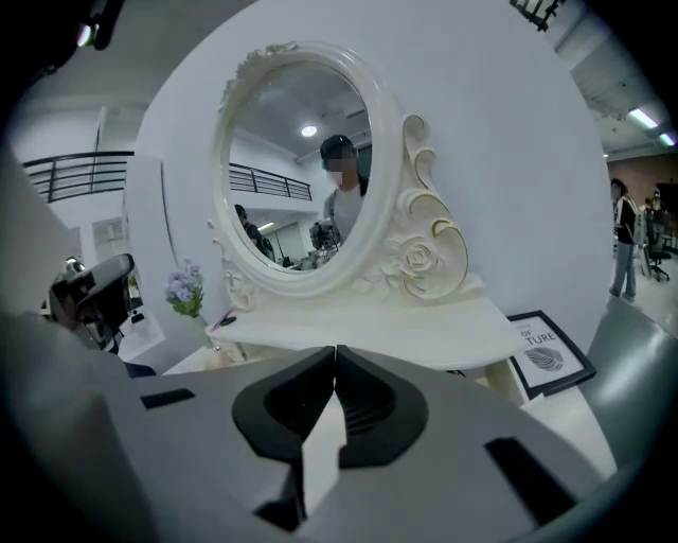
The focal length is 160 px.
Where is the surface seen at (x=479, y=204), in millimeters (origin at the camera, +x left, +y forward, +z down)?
(-232, 205, -105)

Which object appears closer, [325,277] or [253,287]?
[325,277]

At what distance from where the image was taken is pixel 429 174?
0.213 meters

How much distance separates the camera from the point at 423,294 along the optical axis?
268 mm

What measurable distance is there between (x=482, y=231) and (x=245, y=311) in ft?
2.113

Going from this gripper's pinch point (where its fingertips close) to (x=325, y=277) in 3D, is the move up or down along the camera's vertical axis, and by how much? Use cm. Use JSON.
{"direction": "up", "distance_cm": 3.3}

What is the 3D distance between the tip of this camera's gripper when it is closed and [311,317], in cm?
25.8

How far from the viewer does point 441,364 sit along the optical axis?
6.02 inches

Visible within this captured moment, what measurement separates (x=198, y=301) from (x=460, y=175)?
787 millimetres

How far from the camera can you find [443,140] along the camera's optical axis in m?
0.190

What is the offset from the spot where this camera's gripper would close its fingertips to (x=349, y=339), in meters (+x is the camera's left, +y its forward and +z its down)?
(-0.022, 0.141, 0.065)

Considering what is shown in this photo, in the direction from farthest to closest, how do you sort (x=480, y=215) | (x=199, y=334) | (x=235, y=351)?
1. (x=199, y=334)
2. (x=235, y=351)
3. (x=480, y=215)

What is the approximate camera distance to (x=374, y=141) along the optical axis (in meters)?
0.232

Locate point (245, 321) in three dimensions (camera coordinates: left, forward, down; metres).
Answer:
(0.275, 0.415, 0.158)

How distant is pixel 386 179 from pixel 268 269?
0.344 meters

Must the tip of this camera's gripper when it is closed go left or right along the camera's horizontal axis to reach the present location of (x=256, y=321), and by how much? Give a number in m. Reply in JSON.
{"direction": "left", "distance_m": 0.219}

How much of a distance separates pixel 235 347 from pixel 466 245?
56.3cm

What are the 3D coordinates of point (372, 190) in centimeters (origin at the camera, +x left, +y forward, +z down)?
(-5.6, 25.5, -13.2)

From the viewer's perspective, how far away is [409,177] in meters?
0.222

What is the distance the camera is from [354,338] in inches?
9.68

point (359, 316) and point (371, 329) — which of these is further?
point (359, 316)

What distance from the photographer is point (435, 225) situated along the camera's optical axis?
23.3 cm

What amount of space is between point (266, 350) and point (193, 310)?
321mm

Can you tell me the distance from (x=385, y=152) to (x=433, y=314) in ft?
0.930

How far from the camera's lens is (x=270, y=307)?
431mm

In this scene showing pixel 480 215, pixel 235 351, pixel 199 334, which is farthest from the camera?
pixel 199 334

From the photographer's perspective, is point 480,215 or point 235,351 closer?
point 480,215
